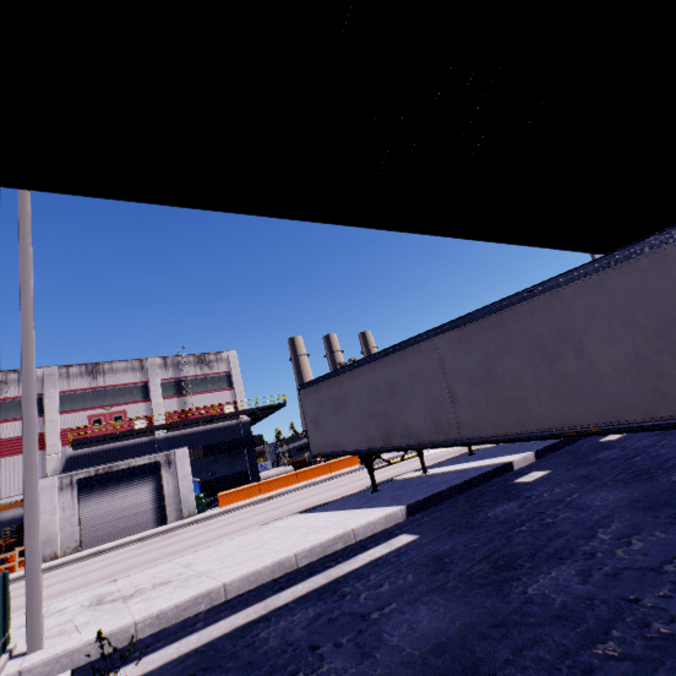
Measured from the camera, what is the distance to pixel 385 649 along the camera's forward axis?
4.37m

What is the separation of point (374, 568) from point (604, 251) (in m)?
12.3

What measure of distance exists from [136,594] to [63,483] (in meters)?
23.7

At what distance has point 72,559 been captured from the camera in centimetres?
2131

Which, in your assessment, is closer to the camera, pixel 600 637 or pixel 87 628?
pixel 600 637

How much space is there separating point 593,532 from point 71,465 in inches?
1495

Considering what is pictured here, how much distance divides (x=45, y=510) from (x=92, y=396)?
12.6 meters

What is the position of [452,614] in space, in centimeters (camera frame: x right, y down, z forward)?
(136, 328, 474)

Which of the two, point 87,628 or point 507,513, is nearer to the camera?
point 87,628

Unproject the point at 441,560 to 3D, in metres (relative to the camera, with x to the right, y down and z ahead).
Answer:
(1.68, 3.59, 6.43)

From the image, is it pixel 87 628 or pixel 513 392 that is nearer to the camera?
pixel 87 628

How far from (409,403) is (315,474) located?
85.8 feet

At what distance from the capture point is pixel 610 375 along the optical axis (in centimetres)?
646

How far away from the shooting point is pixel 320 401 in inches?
570

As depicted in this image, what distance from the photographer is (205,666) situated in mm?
4965

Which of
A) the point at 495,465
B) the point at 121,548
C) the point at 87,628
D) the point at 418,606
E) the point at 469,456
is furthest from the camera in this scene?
the point at 121,548

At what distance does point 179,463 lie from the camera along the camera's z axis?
29.4 metres

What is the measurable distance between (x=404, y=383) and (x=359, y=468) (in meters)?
23.0

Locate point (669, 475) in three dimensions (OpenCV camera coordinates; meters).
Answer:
(6.62, 2.75, 7.81)

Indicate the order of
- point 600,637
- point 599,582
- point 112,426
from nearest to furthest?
point 600,637 → point 599,582 → point 112,426

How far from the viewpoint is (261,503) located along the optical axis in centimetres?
2590

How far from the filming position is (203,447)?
3711 cm

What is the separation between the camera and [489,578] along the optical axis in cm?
539
